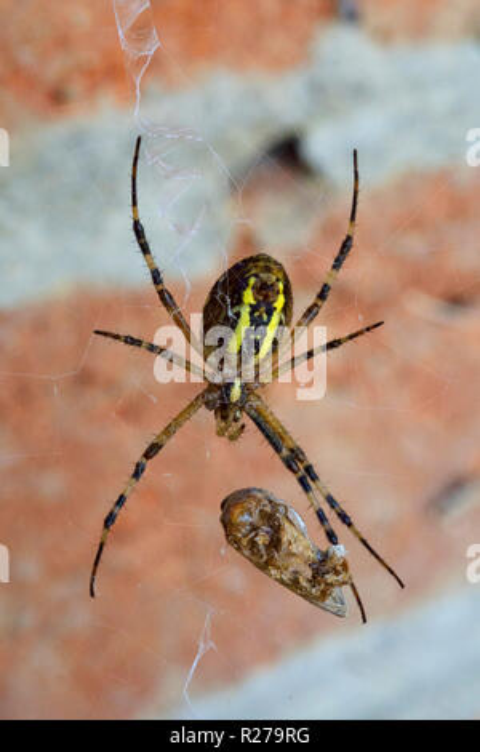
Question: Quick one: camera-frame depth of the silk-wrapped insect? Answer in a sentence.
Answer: It's about 4 in away.

